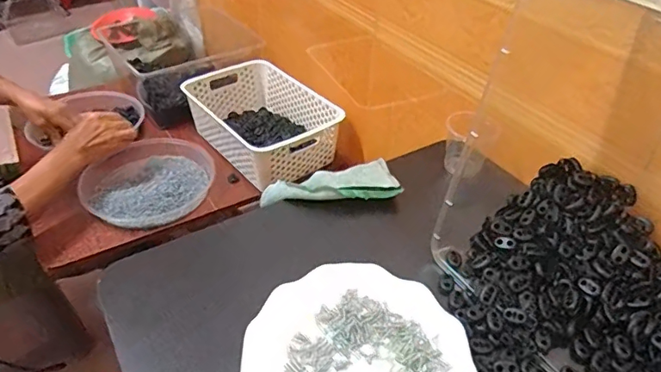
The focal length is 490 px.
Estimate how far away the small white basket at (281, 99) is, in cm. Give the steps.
Opposite edges: (216, 70), (321, 168)
Physical size: about 29.1 cm
Size in the image = sqrt((321 - 216)^2 + (168 - 70)^2) = 144 px
Depth = focal length * physical size / size in the image = 490 * 29.1 / 144 = 99.0 cm
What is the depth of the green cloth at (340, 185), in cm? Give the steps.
Opposite edges: (259, 198), (403, 188)
Physical size: about 17.7 cm
Size in the image = sqrt((403 - 259)^2 + (198 - 188)^2) = 144 px
Depth = focal length * physical size / size in the image = 490 * 17.7 / 144 = 60.2 cm
